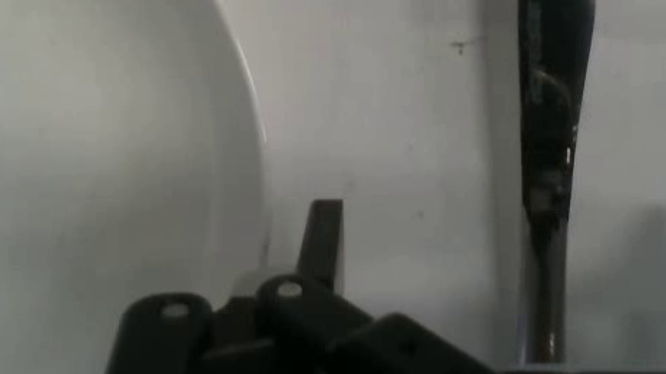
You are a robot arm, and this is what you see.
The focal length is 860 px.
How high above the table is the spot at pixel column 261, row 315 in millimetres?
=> Measured up from the table, the spot at pixel column 261, row 315 is at 85 mm.
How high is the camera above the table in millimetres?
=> The camera is 211 mm above the table.
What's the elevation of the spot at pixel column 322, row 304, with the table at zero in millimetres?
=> Measured up from the table, the spot at pixel column 322, row 304 is at 88 mm.
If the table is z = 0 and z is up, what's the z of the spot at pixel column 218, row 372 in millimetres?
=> Measured up from the table, the spot at pixel column 218, row 372 is at 94 mm.
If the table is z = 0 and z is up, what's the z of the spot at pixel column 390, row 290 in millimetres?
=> Relative to the table, the height of the spot at pixel column 390, row 290 is 0 mm.
